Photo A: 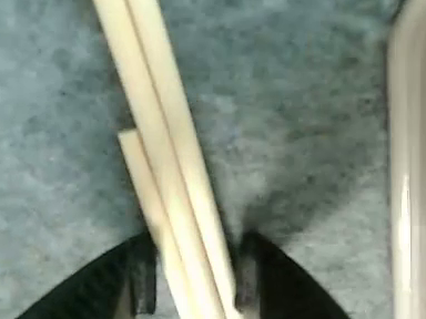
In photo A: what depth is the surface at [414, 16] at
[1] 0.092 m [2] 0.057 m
1
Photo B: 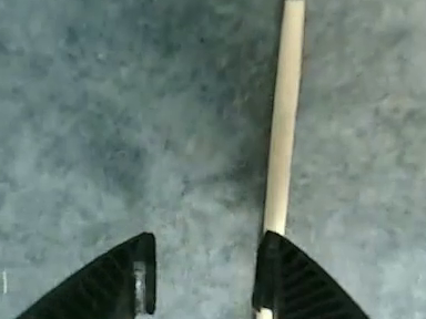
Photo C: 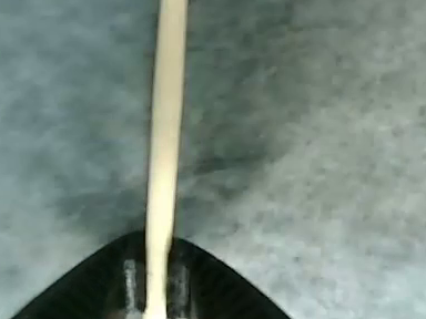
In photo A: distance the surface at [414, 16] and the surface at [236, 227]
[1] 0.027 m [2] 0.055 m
2
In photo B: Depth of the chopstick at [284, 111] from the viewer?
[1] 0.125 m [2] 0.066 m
1
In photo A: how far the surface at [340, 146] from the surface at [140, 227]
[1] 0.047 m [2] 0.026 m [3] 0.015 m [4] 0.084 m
1
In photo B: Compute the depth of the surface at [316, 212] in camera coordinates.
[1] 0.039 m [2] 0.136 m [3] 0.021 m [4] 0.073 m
2
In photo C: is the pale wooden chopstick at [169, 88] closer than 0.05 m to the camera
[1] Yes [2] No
2
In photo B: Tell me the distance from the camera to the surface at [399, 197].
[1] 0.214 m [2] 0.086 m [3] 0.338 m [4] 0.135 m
4
